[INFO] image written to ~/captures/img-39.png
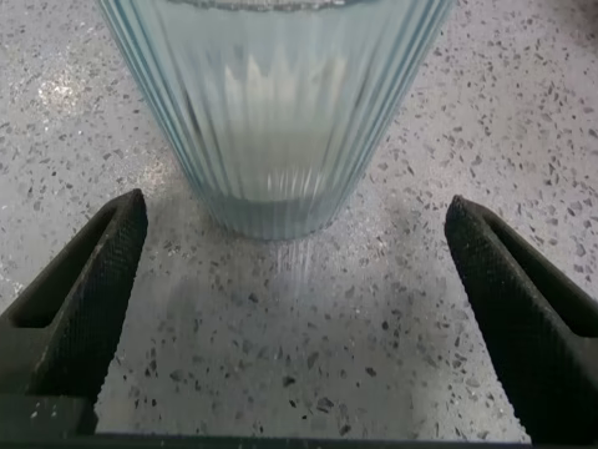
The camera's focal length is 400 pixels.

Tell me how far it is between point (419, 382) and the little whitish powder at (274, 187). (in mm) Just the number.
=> 83
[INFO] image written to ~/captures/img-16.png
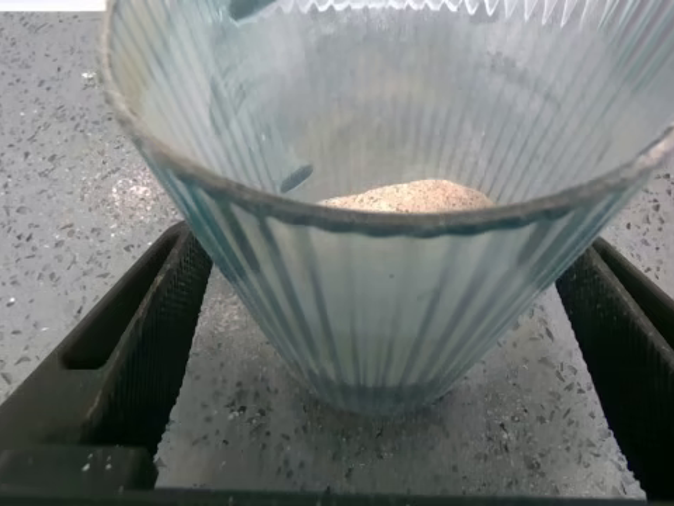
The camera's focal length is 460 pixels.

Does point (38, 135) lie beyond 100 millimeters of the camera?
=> yes
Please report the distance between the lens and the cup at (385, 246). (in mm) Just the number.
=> 45
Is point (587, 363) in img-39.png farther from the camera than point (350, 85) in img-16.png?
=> no
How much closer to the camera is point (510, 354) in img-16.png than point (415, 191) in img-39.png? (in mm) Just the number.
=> 26
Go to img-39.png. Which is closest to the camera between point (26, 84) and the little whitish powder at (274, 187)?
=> little whitish powder at (274, 187)
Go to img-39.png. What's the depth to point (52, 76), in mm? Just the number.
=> 188
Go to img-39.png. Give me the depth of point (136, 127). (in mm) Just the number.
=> 178
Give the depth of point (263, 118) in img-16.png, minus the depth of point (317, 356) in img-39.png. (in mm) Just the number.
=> -25
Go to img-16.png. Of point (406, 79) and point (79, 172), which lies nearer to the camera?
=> point (406, 79)
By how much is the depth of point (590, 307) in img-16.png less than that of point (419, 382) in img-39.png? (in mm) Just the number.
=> 40
